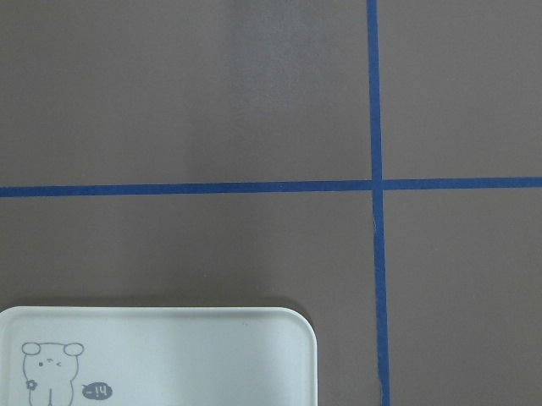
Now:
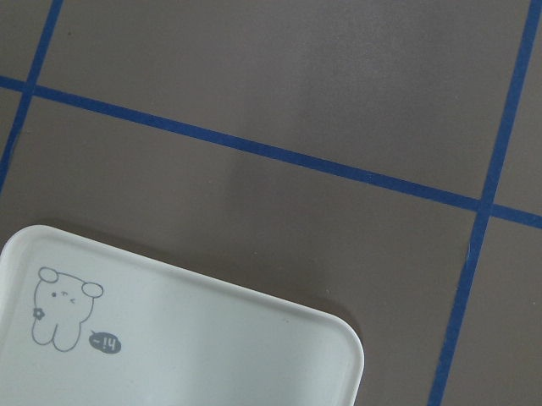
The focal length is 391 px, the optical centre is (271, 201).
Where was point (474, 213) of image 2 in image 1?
[370, 192]
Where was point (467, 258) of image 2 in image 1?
[375, 229]
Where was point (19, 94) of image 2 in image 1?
out of view
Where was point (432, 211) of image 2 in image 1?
[337, 200]
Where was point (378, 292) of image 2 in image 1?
[314, 277]
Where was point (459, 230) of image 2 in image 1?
[362, 208]
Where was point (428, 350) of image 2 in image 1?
[366, 312]
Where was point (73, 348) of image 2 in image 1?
[70, 404]
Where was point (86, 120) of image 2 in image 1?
[29, 205]
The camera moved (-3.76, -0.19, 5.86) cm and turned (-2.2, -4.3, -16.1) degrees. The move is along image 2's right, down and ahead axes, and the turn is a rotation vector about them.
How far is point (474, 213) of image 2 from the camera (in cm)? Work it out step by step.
Same point in image 1: (370, 192)
Lens distortion: small
With the camera's turn undone = (370, 192) rotated by (2.2, 4.3, 16.1) degrees = (402, 209)
Parallax in x = 402 - 474 = -72 px
Pixels from centre = 402 - 271 = 131 px
Depth = (focal length * move right - pixels from centre * move ahead) / parallax = (391 * (-3.76) - 131 * 5.86) / (-72) = (-1470.16 - 767.66) / (-72) = -2237.82 / (-72) = 31.1 cm
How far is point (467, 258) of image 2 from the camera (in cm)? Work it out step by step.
Same point in image 1: (375, 229)
Lens distortion: small
With the camera's turn undone = (375, 229) rotated by (2.2, 4.3, 16.1) degrees = (396, 247)
Parallax in x = 396 - 467 = -71 px
Pixels from centre = 396 - 271 = 125 px
Depth = (focal length * move right - pixels from centre * move ahead) / parallax = (391 * (-3.76) - 125 * 5.86) / (-71) = (-1470.16 - 732.5) / (-71) = -2202.66 / (-71) = 31.0 cm
